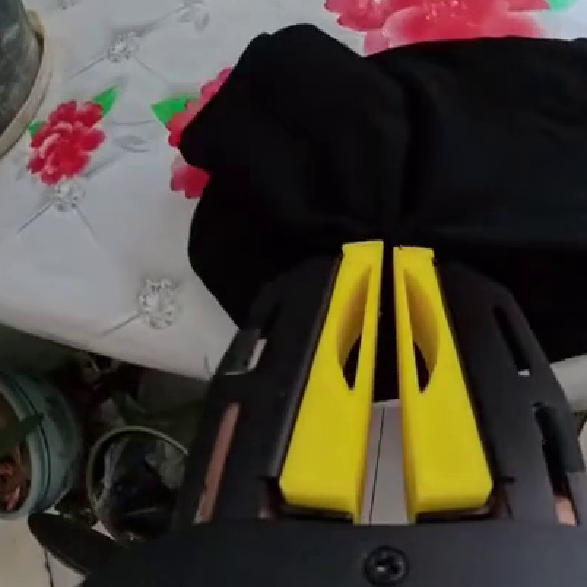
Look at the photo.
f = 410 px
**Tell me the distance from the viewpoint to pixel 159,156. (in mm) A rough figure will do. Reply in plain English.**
From where the picture was taken, pixel 159,156 is about 263 mm away.

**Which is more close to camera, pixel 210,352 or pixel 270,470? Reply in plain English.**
Of pixel 210,352 and pixel 270,470, the shallower in depth is pixel 270,470.

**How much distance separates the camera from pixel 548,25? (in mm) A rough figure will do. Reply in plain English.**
From the lens, pixel 548,25 is about 234 mm away.

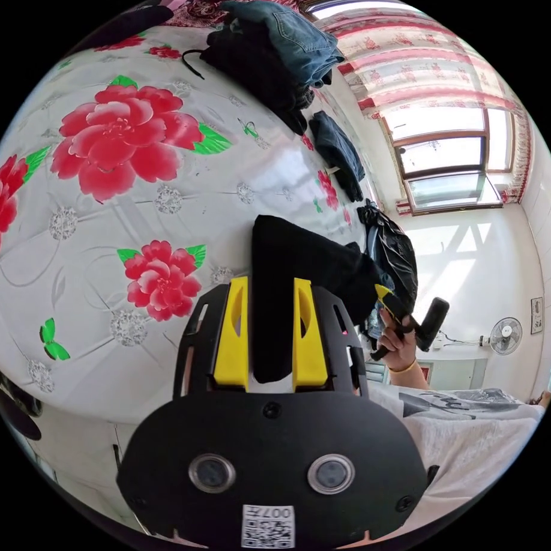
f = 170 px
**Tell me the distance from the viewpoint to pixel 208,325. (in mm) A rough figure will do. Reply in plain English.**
From where the picture was taken, pixel 208,325 is about 81 mm away.

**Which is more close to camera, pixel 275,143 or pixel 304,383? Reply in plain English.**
Of pixel 275,143 and pixel 304,383, the shallower in depth is pixel 304,383.

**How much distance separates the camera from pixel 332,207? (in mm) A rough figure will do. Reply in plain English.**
From the lens, pixel 332,207 is about 415 mm away.

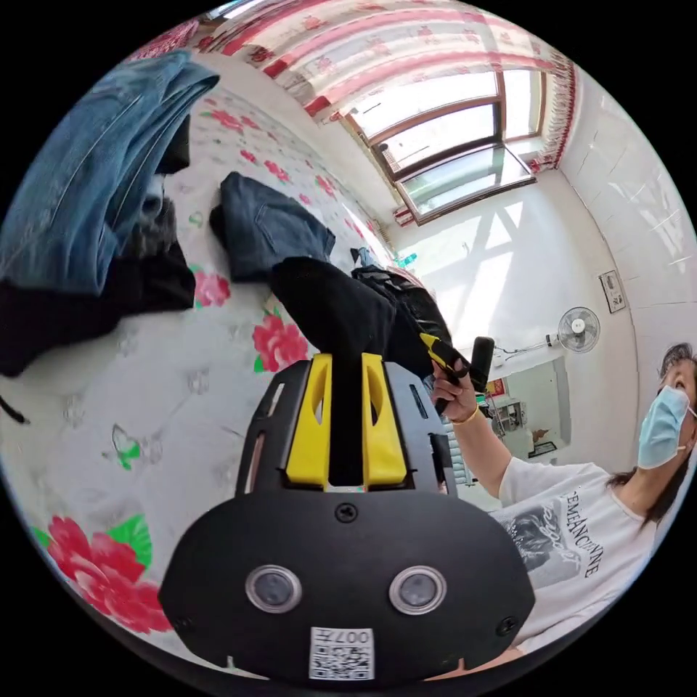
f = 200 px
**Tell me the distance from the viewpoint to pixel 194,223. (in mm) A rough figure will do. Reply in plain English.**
From where the picture was taken, pixel 194,223 is about 238 mm away.

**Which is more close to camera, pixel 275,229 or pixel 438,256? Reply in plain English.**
Of pixel 275,229 and pixel 438,256, the shallower in depth is pixel 275,229.

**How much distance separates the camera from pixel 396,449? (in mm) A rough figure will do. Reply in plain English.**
From the lens, pixel 396,449 is about 69 mm away.

